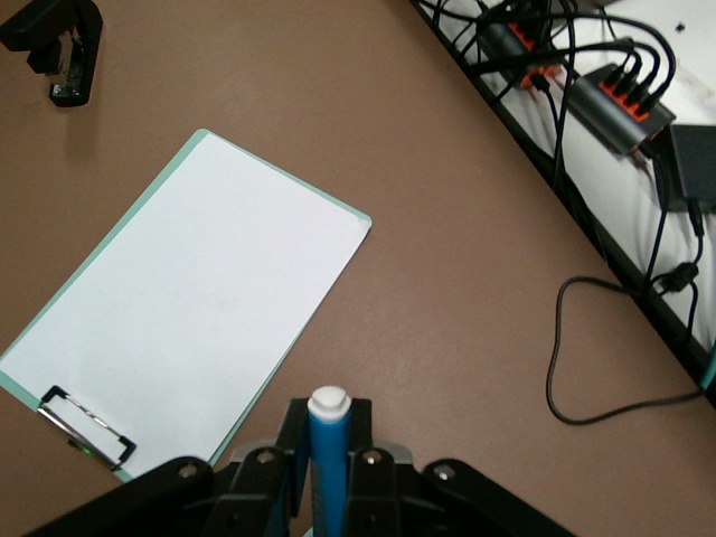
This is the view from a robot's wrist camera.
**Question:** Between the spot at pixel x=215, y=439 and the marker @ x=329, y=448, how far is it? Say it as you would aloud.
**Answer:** twenty-five centimetres

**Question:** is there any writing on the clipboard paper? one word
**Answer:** No

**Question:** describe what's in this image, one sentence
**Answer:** A black gripper holds a blue marker with a white end over a brown surface, with a clipboard of blank white paper on the left and black cables and devices at the upper right.

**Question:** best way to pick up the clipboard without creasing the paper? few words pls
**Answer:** grip the board's edge

